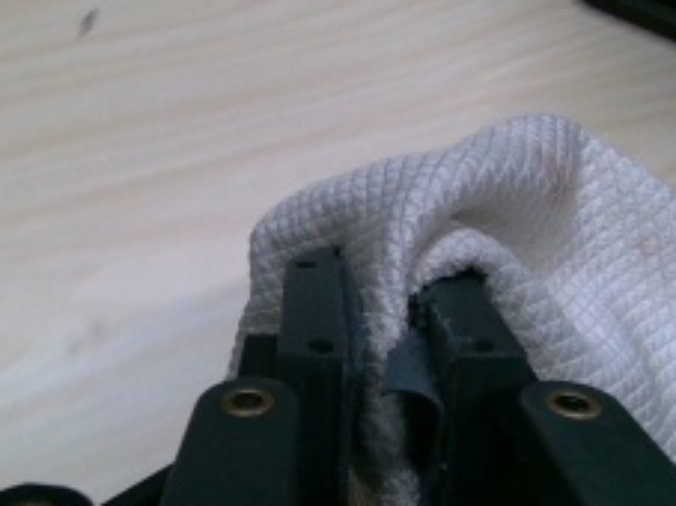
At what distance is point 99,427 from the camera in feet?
0.638

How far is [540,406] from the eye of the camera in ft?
0.222

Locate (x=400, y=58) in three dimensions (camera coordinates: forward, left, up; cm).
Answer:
(28.2, -2.7, 8.4)

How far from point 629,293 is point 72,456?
0.531ft

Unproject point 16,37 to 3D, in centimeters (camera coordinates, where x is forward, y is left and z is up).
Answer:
(27.3, 13.8, 9.3)

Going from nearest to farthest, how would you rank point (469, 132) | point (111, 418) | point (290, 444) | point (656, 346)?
point (290, 444)
point (656, 346)
point (111, 418)
point (469, 132)

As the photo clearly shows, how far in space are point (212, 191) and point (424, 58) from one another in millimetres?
112

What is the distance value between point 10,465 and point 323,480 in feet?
0.500

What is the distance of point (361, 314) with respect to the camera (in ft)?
0.290

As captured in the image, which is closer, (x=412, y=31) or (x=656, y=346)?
(x=656, y=346)

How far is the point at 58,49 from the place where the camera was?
271mm

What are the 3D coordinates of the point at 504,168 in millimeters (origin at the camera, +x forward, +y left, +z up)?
(99, -25, 13)

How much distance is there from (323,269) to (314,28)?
21.9 centimetres

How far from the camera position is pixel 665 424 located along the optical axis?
0.322 ft

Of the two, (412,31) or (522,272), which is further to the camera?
(412,31)

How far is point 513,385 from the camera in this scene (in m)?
0.074

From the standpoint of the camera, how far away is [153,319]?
214 millimetres

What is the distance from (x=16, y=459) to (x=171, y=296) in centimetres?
6.9

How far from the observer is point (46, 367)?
203 millimetres

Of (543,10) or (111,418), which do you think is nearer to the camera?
(111,418)

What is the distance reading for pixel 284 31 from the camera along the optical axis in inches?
11.26

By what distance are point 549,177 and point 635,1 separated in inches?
9.29

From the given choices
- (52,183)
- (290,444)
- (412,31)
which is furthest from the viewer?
(412,31)
